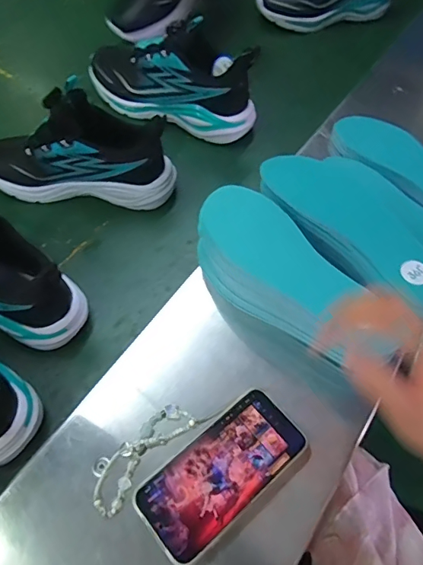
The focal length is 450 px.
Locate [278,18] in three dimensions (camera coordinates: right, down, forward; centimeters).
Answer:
(11.6, -46.1, 78.7)

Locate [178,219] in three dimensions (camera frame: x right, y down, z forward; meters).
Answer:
(-0.043, -0.082, 0.586)

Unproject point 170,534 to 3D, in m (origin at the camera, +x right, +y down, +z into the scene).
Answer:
(-0.034, 0.205, 0.366)

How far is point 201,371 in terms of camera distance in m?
0.45

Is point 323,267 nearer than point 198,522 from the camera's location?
No

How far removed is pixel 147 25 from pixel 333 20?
339mm

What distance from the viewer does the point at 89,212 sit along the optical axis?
1.939 feet

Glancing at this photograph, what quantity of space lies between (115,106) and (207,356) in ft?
1.44

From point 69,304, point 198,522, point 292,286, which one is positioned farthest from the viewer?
point 69,304

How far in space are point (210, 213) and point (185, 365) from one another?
0.514ft

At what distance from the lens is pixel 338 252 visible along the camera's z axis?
454 millimetres

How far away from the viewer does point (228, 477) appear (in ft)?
1.28

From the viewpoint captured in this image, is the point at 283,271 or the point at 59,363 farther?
the point at 59,363

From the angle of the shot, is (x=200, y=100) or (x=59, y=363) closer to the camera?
(x=59, y=363)

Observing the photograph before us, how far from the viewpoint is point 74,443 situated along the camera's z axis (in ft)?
1.36

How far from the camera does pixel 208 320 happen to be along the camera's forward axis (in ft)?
1.58

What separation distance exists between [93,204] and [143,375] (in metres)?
0.26

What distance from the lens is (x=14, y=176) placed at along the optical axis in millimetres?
578

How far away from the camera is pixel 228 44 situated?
31.92 inches

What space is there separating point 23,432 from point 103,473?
8.3 centimetres

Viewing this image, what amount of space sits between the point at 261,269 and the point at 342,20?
0.63 m

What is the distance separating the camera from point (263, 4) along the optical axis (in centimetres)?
78.2

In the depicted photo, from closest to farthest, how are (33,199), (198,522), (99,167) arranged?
(198,522), (99,167), (33,199)
